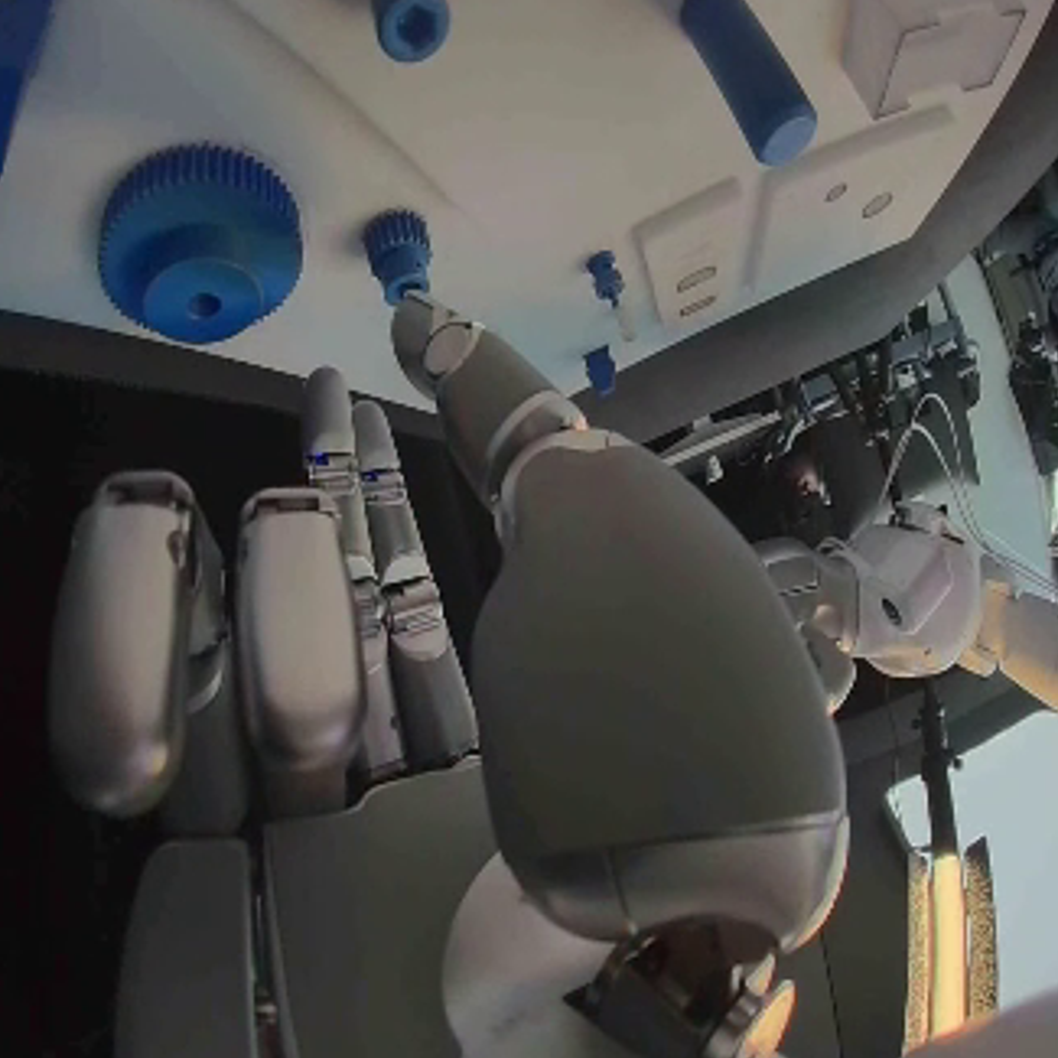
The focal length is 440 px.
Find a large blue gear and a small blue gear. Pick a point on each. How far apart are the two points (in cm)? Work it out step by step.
Large blue gear: pixel (196, 242), depth ~ 9.0 cm
Small blue gear: pixel (395, 252), depth ~ 13.4 cm
Gap in the image plane ~ 4.6 cm
Depth gap = 13.4 - 9.0 = 4.4 cm
Straight-line distance = sqrt(gap in the image plane**2 + depth gap**2) = sqrt(4.6**2 + 4.4**2) = 6.4 cm
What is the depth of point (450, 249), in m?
0.159
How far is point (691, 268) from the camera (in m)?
0.203
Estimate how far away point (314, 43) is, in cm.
6.9
